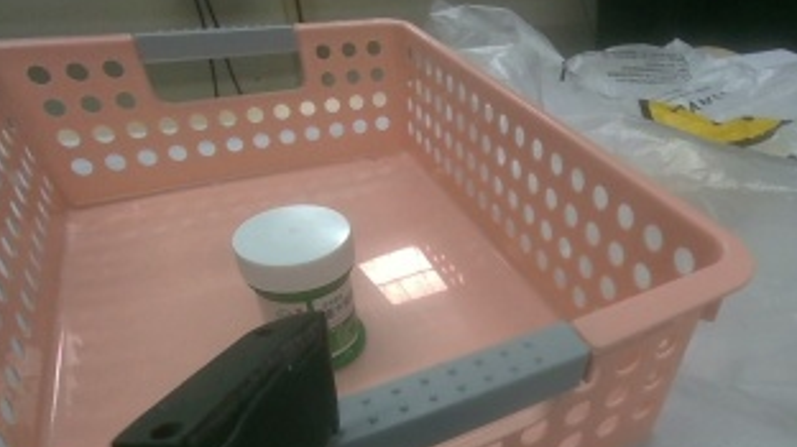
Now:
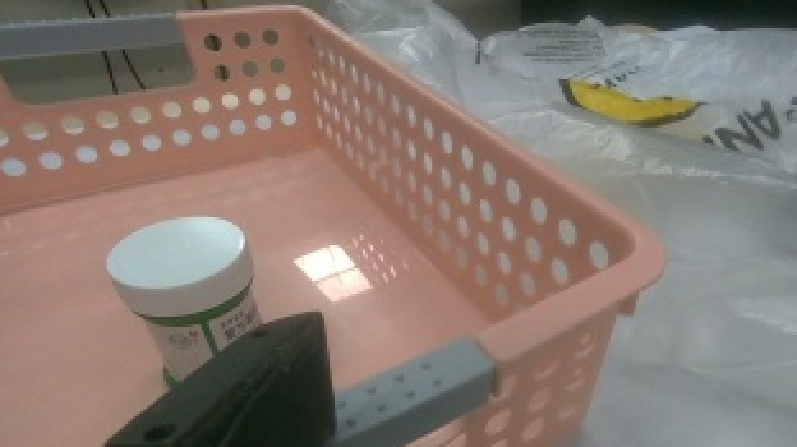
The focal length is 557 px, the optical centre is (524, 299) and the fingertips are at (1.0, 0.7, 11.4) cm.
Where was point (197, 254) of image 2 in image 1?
[311, 236]
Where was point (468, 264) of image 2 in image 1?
[548, 266]
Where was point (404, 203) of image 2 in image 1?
[488, 206]
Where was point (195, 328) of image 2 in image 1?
[301, 305]
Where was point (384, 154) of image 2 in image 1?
[472, 159]
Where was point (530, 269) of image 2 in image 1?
[611, 273]
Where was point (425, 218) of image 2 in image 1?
[508, 221]
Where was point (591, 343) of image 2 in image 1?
[670, 346]
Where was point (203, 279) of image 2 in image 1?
[315, 259]
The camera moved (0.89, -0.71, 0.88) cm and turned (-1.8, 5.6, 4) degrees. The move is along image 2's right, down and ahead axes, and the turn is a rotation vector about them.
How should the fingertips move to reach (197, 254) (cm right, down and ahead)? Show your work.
Match in image 1: (311, 236)
Lens distortion: small
Corrected for the turn = (311, 236) rotated by (1.8, -5.6, -4) degrees = (240, 233)
Disparity in x = 240 − 197 = 43 px
Pixels from centre = 240 − 524 = -284 px
Depth = (focal length × move right − pixels from centre × move ahead) / disparity = (557 × 0.89 − (-284) × 0.88) / 43 = (495.73 − (-249.92)) / 43 = 745.65 / 43 = 17.3 cm
Right of the camera = (x − centre x) × depth / focal length = (197 − 524) × 17.3 / 557 = -10.2 cm
Down from the camera = (y − centre y) × depth / focal length = (254 − 299) × 17.3 / 557 = -1.4 cm
From the fingertips = (right, down, depth) − fingertips = (-10.2, -1.4, 17.3) − (1.0, 0.7, 11.4) = (-11.2, -2.1, 5.9) cm
Would the fingertips close on that exact spot? no
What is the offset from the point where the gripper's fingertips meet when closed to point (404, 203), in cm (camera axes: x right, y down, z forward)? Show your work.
Match in image 1: (488, 206)
Lens distortion: small
Corrected for the turn = (488, 206) rotated by (1.8, -5.6, -4) degrees = (425, 191)
Disparity in x = 425 − 404 = 21 px
Pixels from centre = 425 − 524 = -99 px
Depth = (focal length × move right − pixels from centre × move ahead) / disparity = (557 × 0.89 − (-99) × 0.88) / 21 = (495.73 − (-87.12)) / 21 = 582.85 / 21 = 27.8 cm
Right of the camera = (x − centre x) × depth / focal length = (404 − 524) × 27.8 / 557 = -6.0 cm
Down from the camera = (y − centre y) × depth / focal length = (203 − 299) × 27.8 / 557 = -4.8 cm
From the fingertips = (right, down, depth) − fingertips = (-6.0, -4.8, 27.8) − (1.0, 0.7, 11.4) = (-7.0, -5.5, 16.4) cm
Would the fingertips close on that exact spot? no
